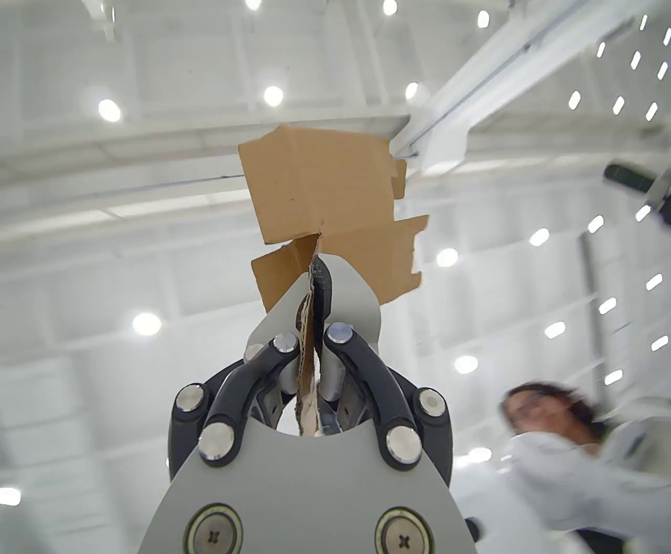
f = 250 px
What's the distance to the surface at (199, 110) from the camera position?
That's 283.5 cm.

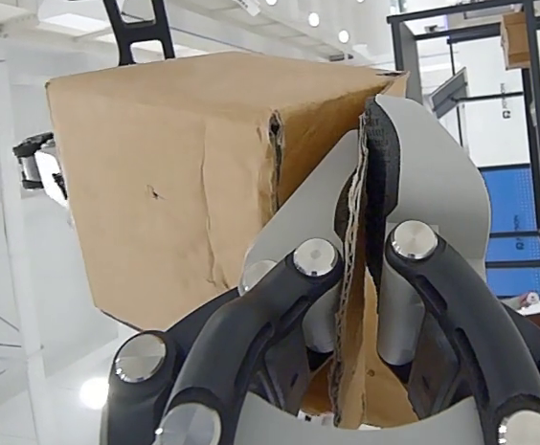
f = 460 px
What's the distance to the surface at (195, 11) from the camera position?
That's 438.2 cm.

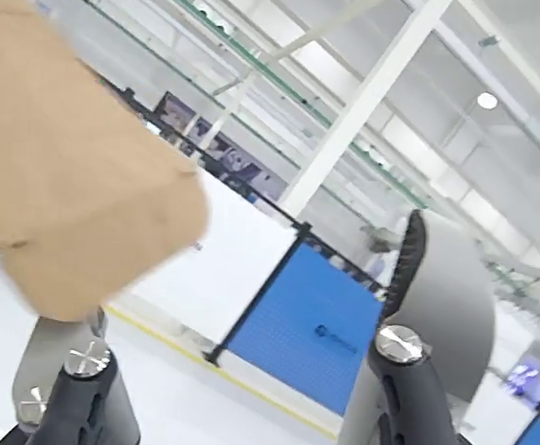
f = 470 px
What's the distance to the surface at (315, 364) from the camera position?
That's 347.2 cm.

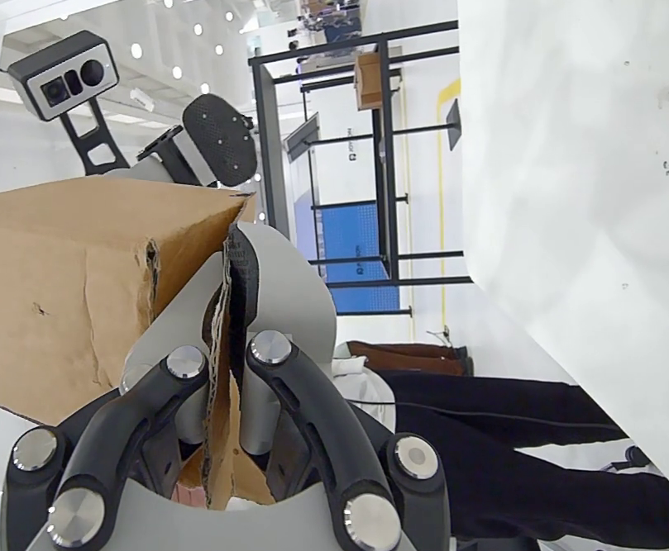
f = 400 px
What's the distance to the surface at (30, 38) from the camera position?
That's 293.3 cm.

